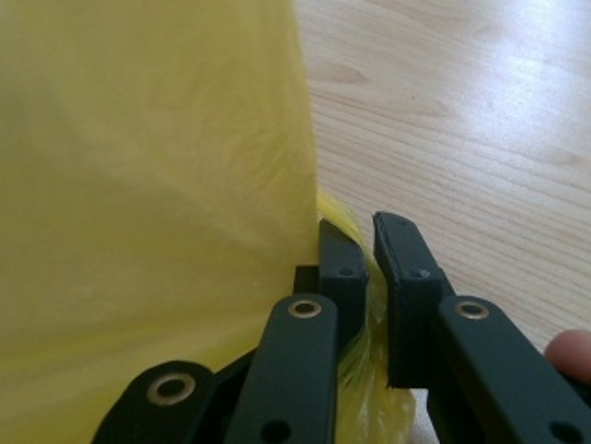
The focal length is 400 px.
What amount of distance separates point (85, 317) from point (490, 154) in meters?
0.132

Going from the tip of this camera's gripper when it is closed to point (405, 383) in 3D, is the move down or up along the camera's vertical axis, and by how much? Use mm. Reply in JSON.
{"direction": "down", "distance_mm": 22}

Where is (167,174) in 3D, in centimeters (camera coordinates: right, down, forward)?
(-3.3, -1.2, 10.7)

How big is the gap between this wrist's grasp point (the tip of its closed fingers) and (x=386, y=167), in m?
0.037

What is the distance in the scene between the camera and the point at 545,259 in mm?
115

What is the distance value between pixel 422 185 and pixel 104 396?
0.104 m

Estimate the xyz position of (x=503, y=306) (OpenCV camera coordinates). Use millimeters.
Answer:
(59, 24, 108)

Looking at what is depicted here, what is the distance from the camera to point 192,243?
3.99 inches

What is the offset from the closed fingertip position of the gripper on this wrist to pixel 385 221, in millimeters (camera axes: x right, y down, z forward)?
(3, -9, -12)

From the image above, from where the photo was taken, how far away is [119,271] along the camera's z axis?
98mm

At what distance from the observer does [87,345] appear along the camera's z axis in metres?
0.091

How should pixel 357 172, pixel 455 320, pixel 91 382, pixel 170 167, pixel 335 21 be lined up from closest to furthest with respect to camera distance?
1. pixel 455 320
2. pixel 91 382
3. pixel 170 167
4. pixel 357 172
5. pixel 335 21

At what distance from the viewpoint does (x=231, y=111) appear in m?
0.119

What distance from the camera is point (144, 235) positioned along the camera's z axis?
10.1cm

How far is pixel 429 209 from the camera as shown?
124 mm

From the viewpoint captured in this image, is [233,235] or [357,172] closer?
[233,235]

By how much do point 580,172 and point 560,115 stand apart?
0.029m

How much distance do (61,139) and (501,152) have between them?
0.451 ft

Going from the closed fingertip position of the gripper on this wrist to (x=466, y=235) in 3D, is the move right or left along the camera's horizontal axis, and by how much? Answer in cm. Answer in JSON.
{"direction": "right", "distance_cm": 3.4}

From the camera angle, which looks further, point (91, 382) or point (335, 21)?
point (335, 21)

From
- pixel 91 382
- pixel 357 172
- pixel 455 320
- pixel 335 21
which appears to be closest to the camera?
pixel 455 320

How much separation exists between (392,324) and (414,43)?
5.44 inches

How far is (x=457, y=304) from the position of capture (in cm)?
6.9

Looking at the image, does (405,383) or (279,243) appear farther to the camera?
(279,243)

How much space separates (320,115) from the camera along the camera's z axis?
14.5cm

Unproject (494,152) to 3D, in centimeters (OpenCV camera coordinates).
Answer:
(7.1, -2.5, 13.8)

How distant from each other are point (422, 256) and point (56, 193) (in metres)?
0.089
